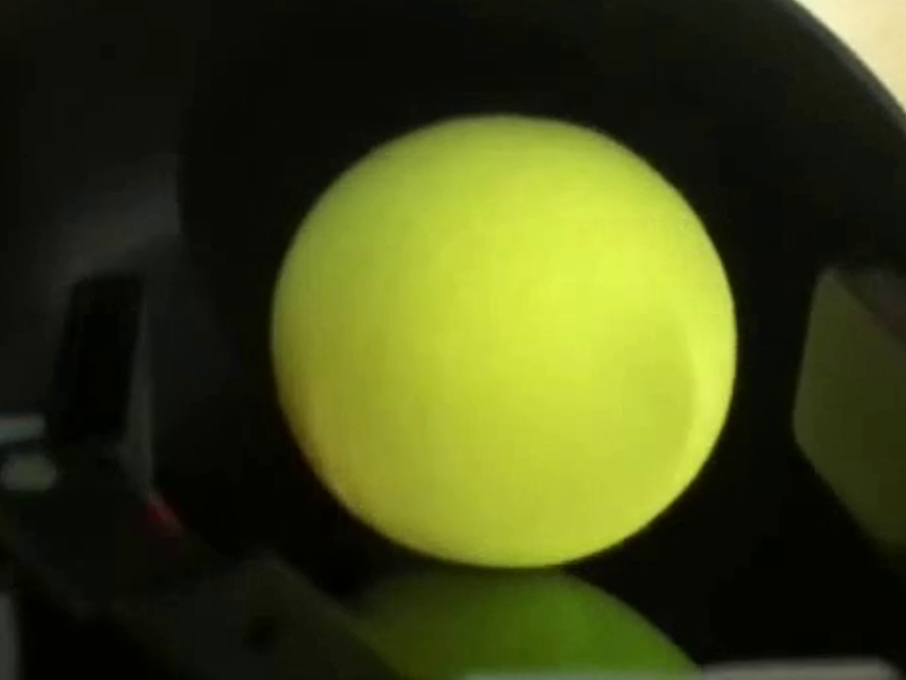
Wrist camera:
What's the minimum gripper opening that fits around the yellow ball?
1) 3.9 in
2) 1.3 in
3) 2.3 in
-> 3) 2.3 in
